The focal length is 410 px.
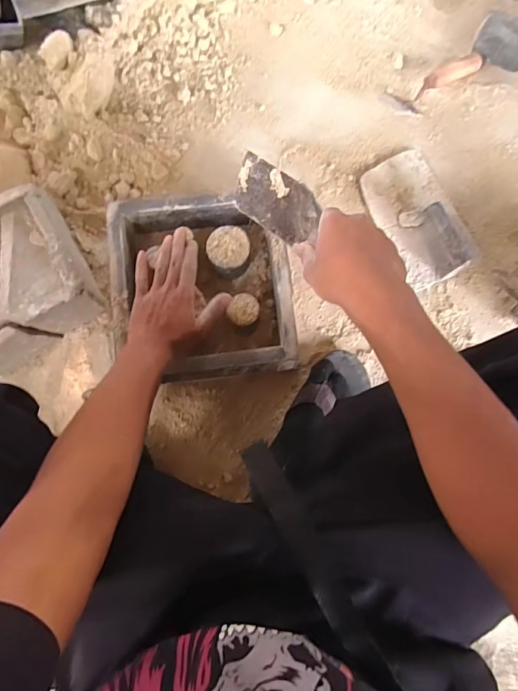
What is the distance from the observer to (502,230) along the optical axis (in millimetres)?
689

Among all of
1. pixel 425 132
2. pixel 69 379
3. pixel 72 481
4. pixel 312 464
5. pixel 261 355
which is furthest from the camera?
pixel 425 132

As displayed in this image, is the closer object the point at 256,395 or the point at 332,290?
the point at 332,290

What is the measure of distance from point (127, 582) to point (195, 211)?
1.485ft

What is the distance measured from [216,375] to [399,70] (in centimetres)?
63.5

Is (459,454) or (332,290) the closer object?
(459,454)

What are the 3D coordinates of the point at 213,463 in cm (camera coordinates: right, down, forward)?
(-7.2, 18.6, 64.0)

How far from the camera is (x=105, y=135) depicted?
26.01 inches

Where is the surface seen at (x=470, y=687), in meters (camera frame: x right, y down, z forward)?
(0.173, 0.279, 0.329)

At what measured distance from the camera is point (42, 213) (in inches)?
22.97

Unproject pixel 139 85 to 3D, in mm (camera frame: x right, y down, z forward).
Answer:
(-205, -446, 707)

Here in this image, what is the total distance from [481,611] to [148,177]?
723mm

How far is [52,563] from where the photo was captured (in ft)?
0.775

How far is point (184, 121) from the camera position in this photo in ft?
2.342

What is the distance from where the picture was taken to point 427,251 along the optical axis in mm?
679

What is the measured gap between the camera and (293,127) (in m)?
0.713

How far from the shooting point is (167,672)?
276mm

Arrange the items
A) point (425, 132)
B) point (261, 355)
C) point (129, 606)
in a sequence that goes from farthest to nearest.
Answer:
point (425, 132)
point (261, 355)
point (129, 606)

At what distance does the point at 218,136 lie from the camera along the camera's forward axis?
712 mm

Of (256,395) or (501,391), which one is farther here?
(256,395)

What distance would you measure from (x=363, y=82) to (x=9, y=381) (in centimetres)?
78.2

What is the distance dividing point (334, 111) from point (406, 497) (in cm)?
65.2

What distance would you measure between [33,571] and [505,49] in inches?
37.24
